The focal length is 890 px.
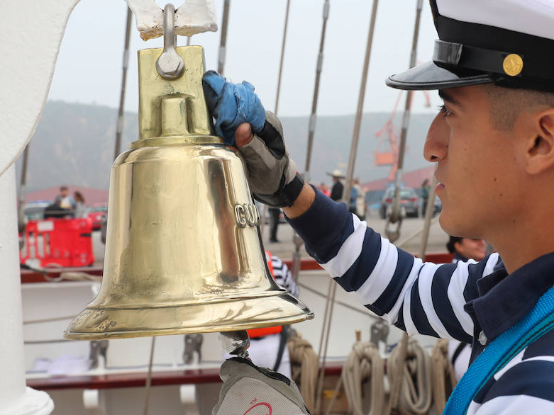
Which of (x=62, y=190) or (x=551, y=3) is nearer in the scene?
(x=551, y=3)

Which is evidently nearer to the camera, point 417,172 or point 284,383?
point 284,383

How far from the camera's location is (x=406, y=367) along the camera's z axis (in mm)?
5335

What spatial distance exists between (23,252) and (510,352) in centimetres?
801

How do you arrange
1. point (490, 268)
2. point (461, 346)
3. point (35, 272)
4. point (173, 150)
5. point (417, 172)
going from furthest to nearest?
point (417, 172)
point (35, 272)
point (461, 346)
point (490, 268)
point (173, 150)

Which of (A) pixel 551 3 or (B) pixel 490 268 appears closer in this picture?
(A) pixel 551 3

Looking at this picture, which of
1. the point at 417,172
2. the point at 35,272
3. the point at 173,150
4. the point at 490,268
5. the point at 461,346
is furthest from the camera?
the point at 417,172

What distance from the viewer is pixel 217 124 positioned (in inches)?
48.9

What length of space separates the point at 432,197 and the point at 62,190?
10.6m

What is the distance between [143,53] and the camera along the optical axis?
1.09m

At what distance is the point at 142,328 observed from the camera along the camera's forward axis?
101 cm

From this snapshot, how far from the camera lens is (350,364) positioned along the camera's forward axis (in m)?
5.37

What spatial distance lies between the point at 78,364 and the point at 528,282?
4.86 m

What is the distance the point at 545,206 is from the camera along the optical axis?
3.94 feet

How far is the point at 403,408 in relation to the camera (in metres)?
5.35

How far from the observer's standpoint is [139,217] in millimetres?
1110

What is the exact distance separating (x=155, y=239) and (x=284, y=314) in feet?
0.62

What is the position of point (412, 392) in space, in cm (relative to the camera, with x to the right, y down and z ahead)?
(81, 111, 532)

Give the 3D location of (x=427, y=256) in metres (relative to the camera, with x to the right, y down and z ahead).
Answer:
(1.08, 0.35, 6.35)

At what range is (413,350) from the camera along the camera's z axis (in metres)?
5.36

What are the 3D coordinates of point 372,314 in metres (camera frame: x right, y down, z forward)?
(0.66, 0.74, 6.14)

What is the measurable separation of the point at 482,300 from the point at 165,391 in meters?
4.62

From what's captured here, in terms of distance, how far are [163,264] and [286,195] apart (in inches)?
23.8
